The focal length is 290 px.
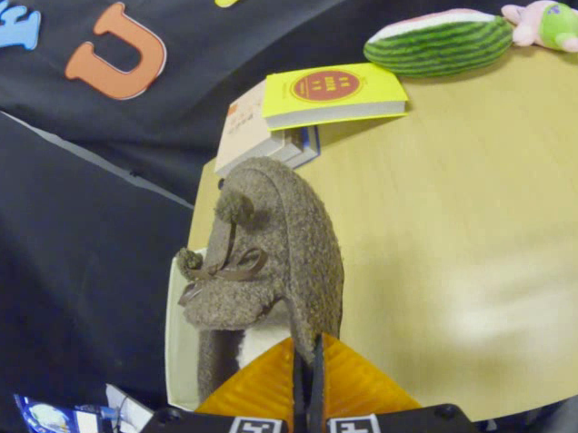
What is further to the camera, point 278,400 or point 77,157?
point 77,157

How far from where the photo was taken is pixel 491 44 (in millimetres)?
319

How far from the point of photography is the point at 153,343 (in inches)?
35.61

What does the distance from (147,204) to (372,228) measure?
896mm

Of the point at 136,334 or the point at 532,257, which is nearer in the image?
the point at 532,257

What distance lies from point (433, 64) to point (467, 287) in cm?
43.3

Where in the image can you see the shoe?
(269, 250)

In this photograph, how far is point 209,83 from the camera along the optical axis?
0.728 m

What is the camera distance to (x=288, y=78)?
22.03 inches

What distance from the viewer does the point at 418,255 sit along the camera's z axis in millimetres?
362

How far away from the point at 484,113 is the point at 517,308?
35.1 centimetres

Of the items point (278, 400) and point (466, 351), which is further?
point (466, 351)

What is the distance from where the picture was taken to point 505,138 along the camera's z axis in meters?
0.335

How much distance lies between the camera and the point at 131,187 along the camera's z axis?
0.990 metres

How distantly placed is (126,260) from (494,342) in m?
1.063

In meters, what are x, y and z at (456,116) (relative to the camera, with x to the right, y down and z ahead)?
(0.283, -0.197, 0.412)

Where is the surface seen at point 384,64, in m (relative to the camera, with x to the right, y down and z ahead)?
(0.185, -0.346, 0.483)

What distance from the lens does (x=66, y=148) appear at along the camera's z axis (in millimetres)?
799
